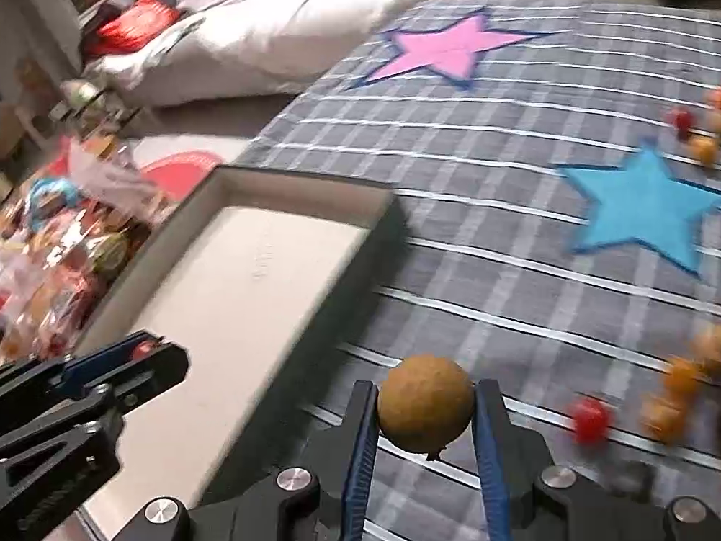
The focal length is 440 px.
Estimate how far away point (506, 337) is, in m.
0.23
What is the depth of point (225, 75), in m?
1.49
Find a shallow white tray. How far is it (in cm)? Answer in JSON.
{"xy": [263, 268], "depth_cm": 30.9}
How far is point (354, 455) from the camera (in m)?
0.08
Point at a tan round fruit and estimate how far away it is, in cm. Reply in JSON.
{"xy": [427, 395], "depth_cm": 10.3}
